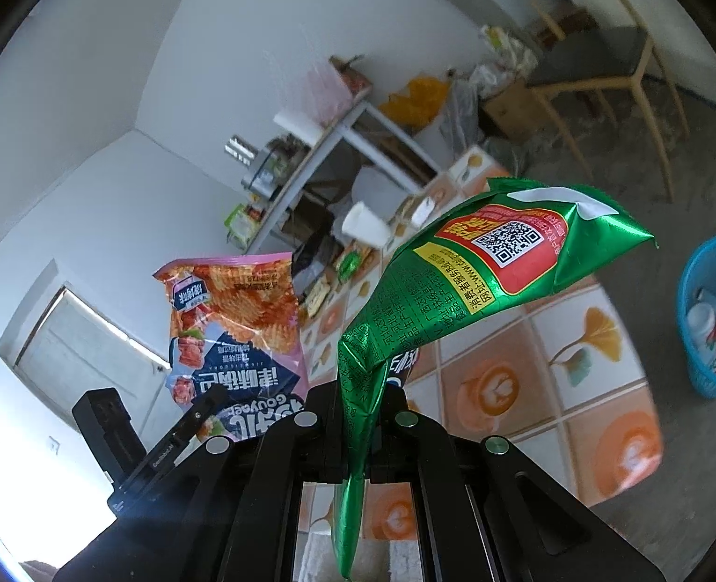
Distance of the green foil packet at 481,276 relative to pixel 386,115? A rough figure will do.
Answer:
~177cm
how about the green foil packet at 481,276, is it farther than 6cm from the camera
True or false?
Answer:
true
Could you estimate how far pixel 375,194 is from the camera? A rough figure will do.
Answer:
~155cm
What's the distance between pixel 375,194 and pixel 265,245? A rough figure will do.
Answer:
~88cm
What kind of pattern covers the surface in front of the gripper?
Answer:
It has a tile-like pattern of white and orange-brown squares, with pictures of coffee cups and ginkgo leaves.
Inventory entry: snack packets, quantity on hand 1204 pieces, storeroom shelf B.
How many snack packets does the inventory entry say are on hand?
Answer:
The entry lists 1204 pieces on hand.
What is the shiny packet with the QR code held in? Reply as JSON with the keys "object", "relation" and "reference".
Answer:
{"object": "shiny green packet", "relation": "in", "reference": "black gripper"}
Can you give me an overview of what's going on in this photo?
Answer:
A black gripper is holding a shiny green packet in a room with pale walls, seen at a steep tilt. A colourful snack bag stands out on the left, and bags and other clutter are piled up in the background. A chair and part of a blue basket are visible on the right.
